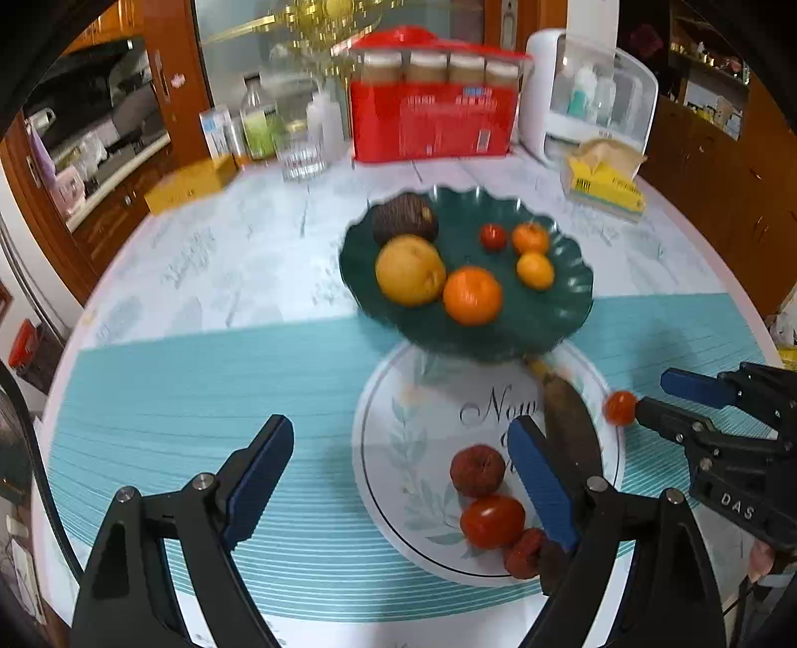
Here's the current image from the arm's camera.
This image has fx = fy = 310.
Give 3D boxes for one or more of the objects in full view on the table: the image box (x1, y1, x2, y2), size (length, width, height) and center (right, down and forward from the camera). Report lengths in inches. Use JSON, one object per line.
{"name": "red tomato", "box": [460, 494, 526, 550], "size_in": [1.4, 1.2, 1.0], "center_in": [2.1, 4.4, 5.6]}

